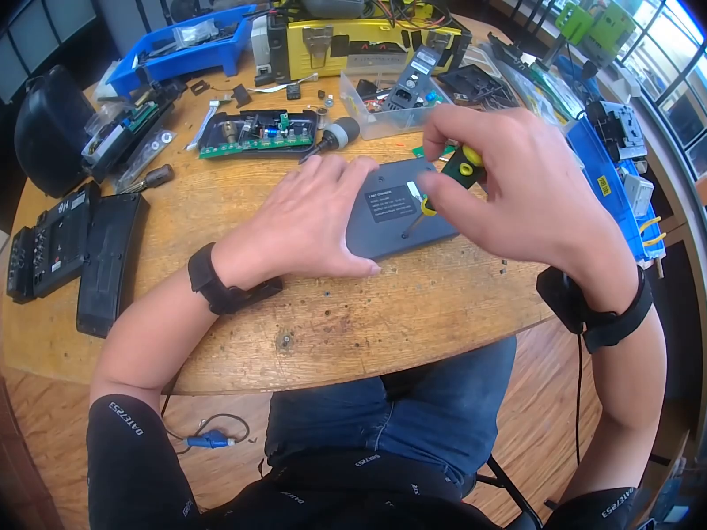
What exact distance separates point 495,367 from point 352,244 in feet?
1.445

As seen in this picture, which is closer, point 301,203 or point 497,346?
point 301,203

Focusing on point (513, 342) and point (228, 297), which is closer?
point (228, 297)

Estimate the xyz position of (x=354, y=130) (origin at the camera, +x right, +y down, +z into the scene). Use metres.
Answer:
(0.002, -0.179, 0.334)

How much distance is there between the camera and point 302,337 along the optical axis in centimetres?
28.5

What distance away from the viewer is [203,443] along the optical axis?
28.82 inches

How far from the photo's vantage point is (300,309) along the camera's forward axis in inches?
11.56

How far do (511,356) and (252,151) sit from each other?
639mm

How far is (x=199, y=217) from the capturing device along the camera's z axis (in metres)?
0.304

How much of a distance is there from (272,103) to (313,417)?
1.711ft

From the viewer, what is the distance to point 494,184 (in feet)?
0.416

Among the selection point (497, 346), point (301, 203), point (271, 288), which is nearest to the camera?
point (301, 203)

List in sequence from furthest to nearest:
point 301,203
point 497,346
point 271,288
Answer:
point 497,346 → point 271,288 → point 301,203

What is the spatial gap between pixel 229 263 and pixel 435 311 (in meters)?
0.230

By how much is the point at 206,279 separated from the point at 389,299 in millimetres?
196

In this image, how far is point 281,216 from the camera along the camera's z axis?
8.77 inches

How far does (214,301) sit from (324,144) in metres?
0.237

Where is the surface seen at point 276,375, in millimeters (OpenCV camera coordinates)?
(-83, 121, 270)

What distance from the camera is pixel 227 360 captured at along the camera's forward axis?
26.7 centimetres

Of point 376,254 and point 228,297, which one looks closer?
point 228,297

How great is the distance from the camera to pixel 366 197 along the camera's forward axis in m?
0.304

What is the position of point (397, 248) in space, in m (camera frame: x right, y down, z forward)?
(0.049, -0.018, 0.299)

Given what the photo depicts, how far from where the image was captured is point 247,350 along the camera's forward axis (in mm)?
274
